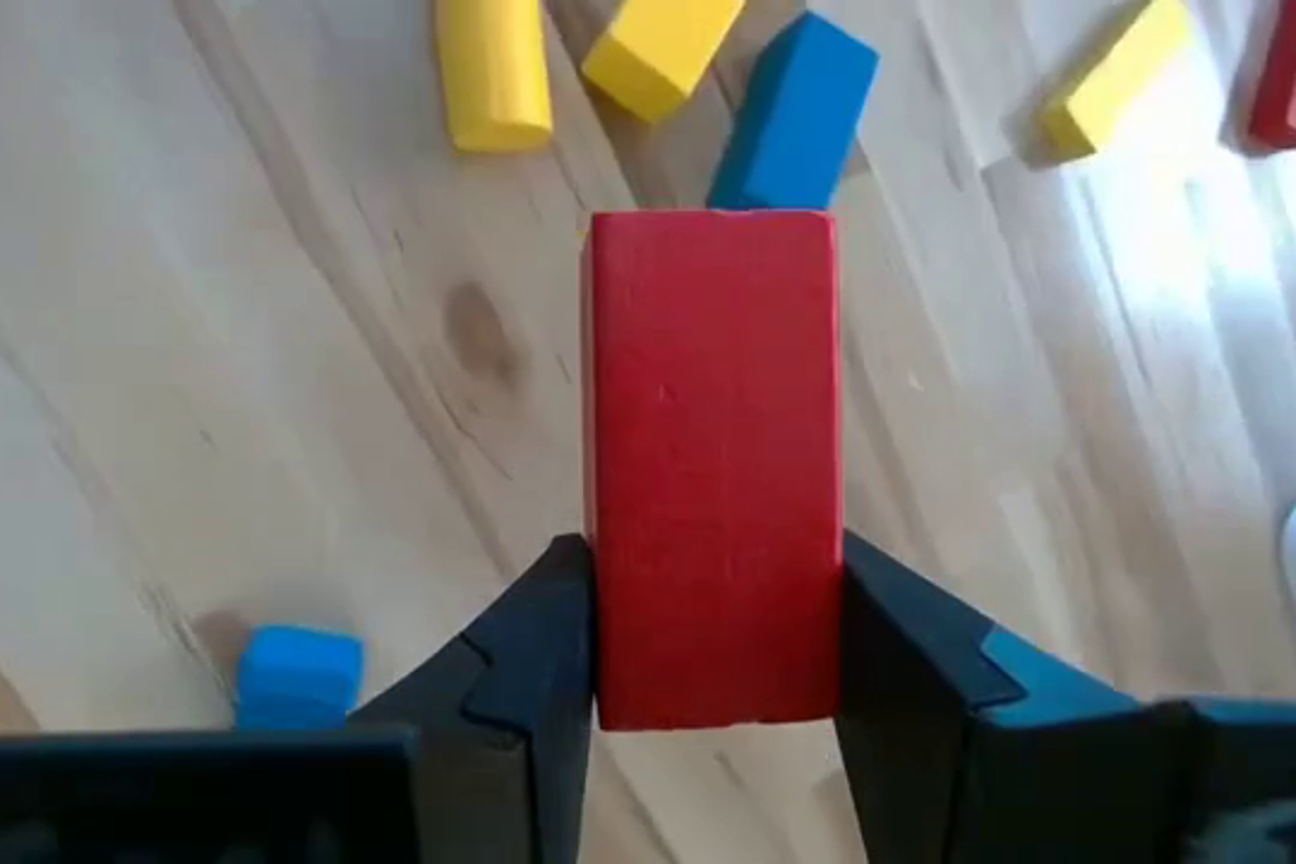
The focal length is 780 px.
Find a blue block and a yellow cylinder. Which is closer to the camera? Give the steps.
Blue block: pixel (790, 118), depth ≈ 23.8 cm
Yellow cylinder: pixel (495, 68), depth ≈ 21.2 cm
Compare the depths: 21.2 < 23.8
Answer: yellow cylinder
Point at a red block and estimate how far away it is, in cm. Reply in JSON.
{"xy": [714, 457], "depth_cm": 8.9}
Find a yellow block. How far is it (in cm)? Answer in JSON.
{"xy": [661, 49], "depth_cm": 22.8}
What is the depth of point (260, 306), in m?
0.22
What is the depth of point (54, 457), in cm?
20.7
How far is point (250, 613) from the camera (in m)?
0.23
